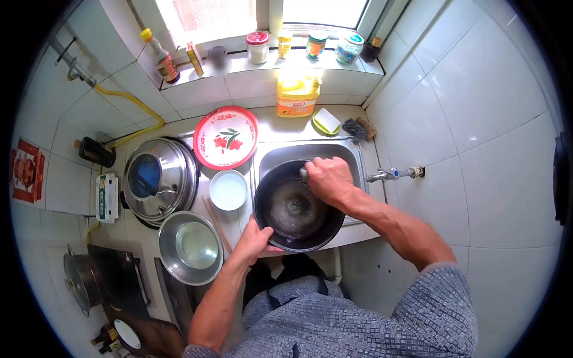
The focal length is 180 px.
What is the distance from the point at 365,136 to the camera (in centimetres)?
72.0

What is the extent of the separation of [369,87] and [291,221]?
0.613m

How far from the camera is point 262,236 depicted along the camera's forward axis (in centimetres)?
39.1

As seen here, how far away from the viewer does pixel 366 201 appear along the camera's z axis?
351 mm

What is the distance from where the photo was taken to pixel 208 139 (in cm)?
66.9

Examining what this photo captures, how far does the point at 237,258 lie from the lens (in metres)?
0.348

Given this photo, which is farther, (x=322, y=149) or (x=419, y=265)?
(x=322, y=149)

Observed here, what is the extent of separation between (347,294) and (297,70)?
1522 mm

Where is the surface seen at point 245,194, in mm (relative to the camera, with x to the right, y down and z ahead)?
(-152, 49, 616)

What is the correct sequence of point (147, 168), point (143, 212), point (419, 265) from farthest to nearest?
point (143, 212)
point (147, 168)
point (419, 265)

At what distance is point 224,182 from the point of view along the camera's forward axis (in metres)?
0.612

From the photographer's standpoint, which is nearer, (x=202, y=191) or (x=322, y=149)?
(x=202, y=191)

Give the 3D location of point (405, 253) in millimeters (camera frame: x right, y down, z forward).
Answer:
(230, 147, 288)

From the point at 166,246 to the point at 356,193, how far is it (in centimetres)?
63.4

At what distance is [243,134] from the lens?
0.685 metres

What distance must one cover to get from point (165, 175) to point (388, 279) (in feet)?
3.420

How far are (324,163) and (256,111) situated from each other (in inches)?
18.11

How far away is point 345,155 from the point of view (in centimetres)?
73.6

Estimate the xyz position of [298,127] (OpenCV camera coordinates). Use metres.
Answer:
(0.036, -0.217, 0.735)

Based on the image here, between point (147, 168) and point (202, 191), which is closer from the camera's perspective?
point (147, 168)

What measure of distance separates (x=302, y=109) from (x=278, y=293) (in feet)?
2.140

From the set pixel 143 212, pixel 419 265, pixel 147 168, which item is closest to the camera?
pixel 419 265

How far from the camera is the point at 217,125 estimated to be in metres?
0.682
